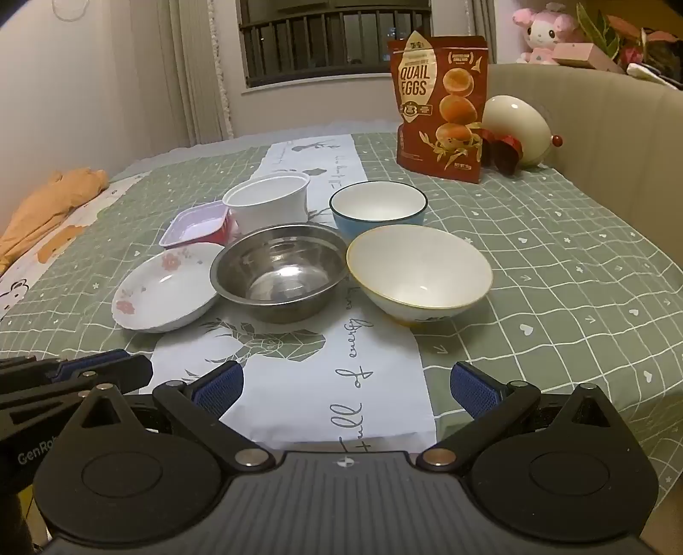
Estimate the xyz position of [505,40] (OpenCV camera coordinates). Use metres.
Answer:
(0.764, -1.192, 1.037)

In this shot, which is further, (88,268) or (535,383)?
(88,268)

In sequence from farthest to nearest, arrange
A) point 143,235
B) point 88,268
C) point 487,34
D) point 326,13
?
point 326,13, point 487,34, point 143,235, point 88,268

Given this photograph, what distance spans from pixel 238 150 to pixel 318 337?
1057 millimetres

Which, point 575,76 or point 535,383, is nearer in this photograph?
point 535,383

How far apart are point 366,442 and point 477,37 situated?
758 mm

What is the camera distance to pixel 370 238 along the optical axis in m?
0.364

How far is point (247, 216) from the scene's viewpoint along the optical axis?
45.2 cm

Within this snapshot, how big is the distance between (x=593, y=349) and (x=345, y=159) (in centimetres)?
76.0

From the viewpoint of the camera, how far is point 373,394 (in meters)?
0.265

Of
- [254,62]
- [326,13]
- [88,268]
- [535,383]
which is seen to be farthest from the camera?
[254,62]

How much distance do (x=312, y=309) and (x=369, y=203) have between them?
0.781 ft

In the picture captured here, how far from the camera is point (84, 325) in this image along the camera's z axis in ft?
1.198

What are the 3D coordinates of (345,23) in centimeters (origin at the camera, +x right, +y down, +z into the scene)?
(0.0, -194.0, 173.8)

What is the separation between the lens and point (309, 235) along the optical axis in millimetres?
418

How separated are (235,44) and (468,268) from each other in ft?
8.030

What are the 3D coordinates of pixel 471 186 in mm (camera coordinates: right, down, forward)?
(270, -219, 624)

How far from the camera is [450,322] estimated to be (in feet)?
1.074

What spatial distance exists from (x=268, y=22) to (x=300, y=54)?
1.265 ft

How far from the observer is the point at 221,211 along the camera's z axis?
60.1 centimetres

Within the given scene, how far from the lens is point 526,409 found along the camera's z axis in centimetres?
7.0

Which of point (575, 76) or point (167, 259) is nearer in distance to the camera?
point (167, 259)

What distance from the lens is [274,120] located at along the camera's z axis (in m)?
2.088
